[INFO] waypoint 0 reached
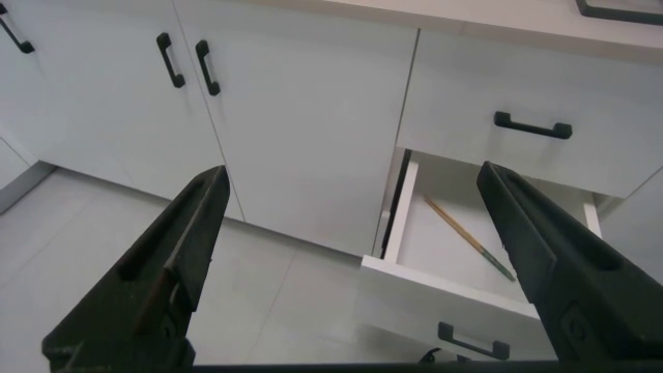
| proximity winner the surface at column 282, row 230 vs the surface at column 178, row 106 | the surface at column 178, row 106 |
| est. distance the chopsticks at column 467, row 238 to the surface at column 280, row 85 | 48.3 centimeters |
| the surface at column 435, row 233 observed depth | 71.6 centimeters |
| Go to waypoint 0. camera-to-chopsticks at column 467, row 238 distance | 70.8 centimeters |
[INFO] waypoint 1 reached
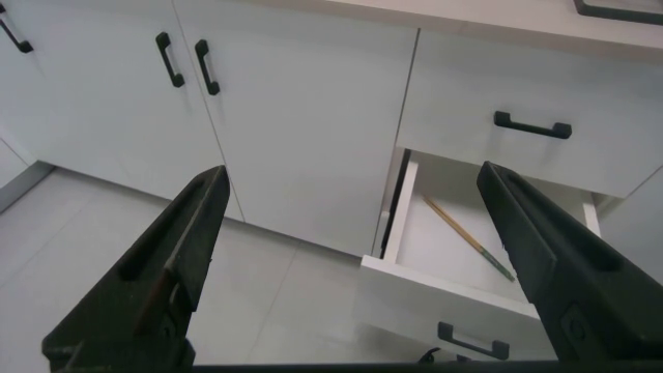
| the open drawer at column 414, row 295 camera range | 49.3 centimeters |
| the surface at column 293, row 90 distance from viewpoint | 60.7 centimeters |
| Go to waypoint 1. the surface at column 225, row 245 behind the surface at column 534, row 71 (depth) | 63.9 centimeters |
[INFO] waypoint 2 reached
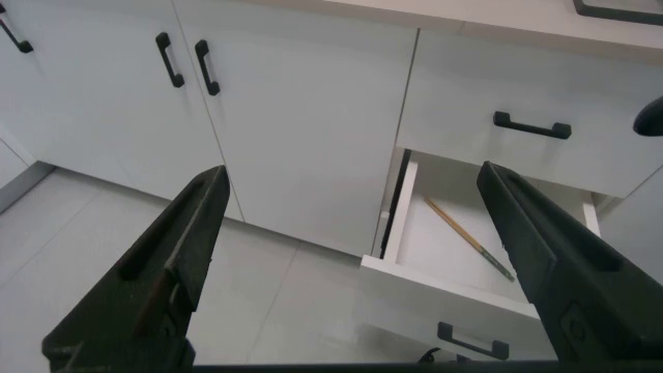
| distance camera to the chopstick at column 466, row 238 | 70.8 centimeters |
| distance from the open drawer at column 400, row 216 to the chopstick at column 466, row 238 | 22.1 centimeters |
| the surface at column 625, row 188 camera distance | 54.7 centimeters |
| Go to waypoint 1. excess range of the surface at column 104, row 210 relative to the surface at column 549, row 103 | 68.4 centimeters |
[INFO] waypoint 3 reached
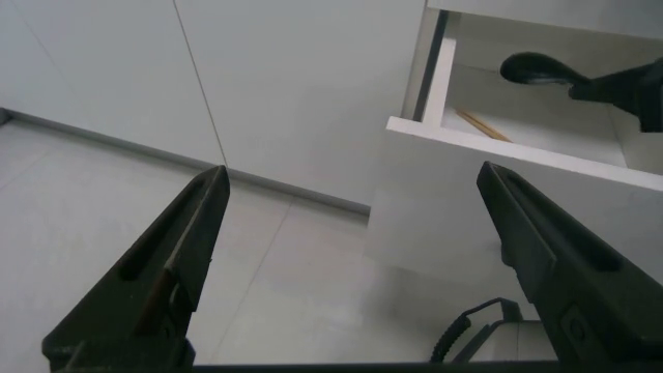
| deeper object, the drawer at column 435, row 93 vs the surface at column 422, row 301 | the surface at column 422, row 301 |
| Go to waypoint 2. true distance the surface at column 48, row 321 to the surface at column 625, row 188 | 138.1 centimeters |
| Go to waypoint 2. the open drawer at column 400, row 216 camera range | 57.5 centimeters |
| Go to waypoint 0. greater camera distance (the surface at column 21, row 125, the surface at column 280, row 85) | the surface at column 21, row 125 |
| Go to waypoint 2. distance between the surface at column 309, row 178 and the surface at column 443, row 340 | 42.2 centimeters |
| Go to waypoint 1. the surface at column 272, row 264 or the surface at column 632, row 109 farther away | the surface at column 272, row 264 |
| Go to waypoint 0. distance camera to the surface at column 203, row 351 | 91.1 centimeters |
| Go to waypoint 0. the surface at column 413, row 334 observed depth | 59.7 centimeters |
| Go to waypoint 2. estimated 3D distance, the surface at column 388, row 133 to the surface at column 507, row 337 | 37.3 centimeters |
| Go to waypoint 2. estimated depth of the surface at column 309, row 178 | 78.1 centimeters |
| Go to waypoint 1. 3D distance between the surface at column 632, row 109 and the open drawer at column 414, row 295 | 38.7 centimeters |
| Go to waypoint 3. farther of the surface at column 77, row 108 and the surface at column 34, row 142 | the surface at column 34, row 142 |
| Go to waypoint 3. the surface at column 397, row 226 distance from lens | 37.2 centimeters |
